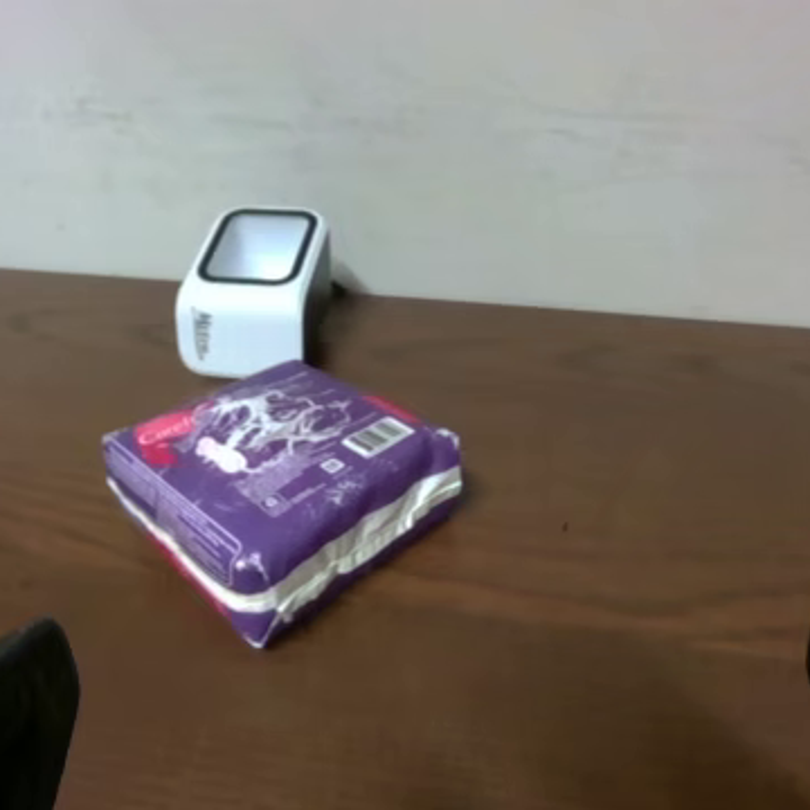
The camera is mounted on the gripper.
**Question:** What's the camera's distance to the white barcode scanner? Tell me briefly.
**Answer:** 46.8 centimetres or so.

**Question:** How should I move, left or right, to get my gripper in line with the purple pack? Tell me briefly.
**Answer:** Left, that's it.

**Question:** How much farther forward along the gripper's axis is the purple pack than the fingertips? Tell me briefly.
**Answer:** 19.7 centimetres ahead.

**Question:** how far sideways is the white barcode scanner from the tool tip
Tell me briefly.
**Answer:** Approximately 11.2 centimetres left.

